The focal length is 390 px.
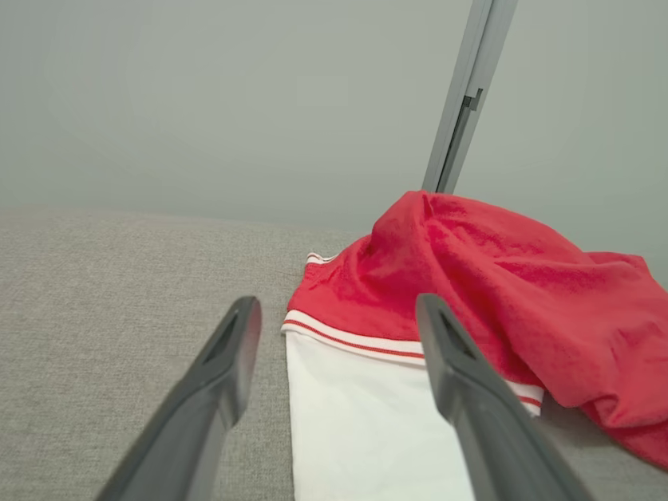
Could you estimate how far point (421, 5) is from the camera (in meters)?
0.532

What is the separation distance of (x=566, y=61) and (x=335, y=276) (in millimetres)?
559

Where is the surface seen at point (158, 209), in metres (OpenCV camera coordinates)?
(-0.279, -0.065, 0.637)

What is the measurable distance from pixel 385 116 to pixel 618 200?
48.9cm

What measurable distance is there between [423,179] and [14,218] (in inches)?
21.32

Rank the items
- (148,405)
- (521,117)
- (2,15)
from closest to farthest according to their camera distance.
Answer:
(148,405), (2,15), (521,117)

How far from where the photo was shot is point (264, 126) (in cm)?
59.1

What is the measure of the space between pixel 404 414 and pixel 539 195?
0.633m

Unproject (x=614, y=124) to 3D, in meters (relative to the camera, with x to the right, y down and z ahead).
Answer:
(0.478, -0.216, 0.648)

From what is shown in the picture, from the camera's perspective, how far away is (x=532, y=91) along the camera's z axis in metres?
0.616

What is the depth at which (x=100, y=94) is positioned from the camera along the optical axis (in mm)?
544

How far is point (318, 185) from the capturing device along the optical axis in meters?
0.647

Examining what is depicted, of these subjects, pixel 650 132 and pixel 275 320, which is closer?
pixel 275 320

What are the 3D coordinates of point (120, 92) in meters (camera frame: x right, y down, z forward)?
(-0.292, -0.218, 0.545)

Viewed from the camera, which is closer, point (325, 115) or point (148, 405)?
point (148, 405)

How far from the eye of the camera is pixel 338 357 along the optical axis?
0.237m

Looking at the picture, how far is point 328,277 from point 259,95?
37.6 cm

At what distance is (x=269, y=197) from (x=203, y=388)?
0.590 m

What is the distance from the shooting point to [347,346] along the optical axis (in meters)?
0.245

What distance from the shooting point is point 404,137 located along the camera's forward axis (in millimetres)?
623

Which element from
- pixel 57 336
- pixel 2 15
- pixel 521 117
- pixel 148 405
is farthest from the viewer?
pixel 521 117

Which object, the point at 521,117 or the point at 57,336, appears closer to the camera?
the point at 57,336

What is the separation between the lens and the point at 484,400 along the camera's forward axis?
72mm
